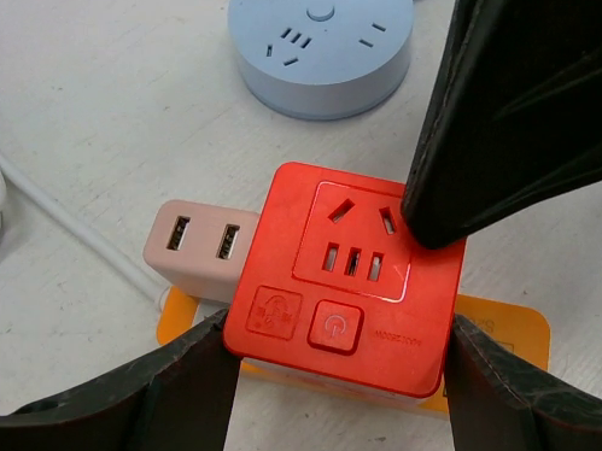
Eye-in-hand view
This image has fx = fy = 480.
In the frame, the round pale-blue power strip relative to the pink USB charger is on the right.
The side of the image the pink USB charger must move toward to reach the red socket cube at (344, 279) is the right.
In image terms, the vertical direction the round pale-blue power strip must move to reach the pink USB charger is down.
